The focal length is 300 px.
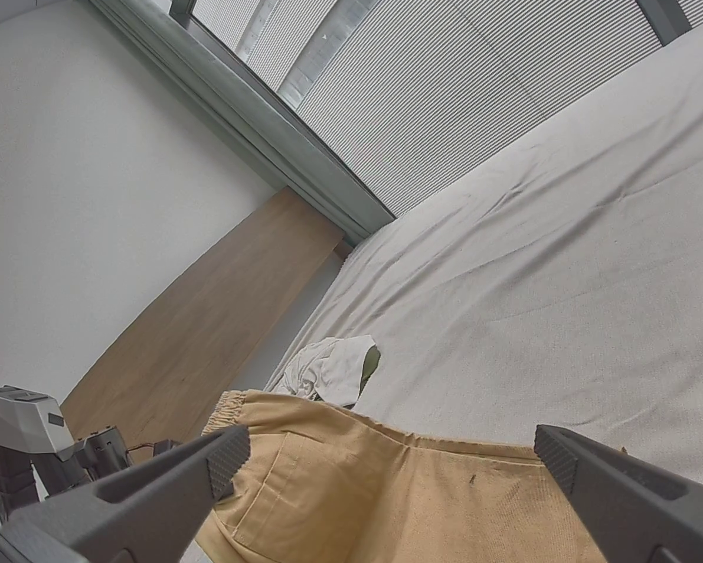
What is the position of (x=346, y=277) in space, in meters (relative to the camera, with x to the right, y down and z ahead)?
(-0.020, -0.015, 1.233)

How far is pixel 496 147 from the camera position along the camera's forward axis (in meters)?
1.05

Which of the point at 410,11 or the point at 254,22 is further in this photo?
the point at 254,22

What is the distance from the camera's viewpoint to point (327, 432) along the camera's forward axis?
0.927 ft

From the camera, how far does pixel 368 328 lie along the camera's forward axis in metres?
0.71

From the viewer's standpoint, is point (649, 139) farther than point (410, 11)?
No

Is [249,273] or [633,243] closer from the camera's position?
[633,243]

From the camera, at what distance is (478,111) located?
3.295 ft

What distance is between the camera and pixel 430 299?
0.57 m

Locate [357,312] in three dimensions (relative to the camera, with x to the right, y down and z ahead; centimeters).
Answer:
(1.7, 8.3, 83.1)

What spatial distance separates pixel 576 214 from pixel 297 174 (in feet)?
4.11

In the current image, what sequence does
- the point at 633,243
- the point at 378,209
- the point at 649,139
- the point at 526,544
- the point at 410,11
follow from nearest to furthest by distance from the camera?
the point at 526,544 → the point at 633,243 → the point at 649,139 → the point at 410,11 → the point at 378,209

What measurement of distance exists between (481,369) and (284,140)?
1.28 meters

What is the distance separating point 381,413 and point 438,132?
1.10 meters

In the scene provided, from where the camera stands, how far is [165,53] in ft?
3.85

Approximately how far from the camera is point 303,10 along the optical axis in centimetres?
102.5

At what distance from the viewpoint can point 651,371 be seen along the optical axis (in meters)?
0.17

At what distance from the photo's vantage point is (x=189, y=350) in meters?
0.98

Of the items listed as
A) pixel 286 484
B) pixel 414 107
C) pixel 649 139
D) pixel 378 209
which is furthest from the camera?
pixel 378 209

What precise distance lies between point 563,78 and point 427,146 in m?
0.59

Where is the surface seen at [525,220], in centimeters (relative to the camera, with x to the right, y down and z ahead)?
(31.0, -11.0, 49.0)

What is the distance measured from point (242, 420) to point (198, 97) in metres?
1.59

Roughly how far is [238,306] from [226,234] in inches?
14.35
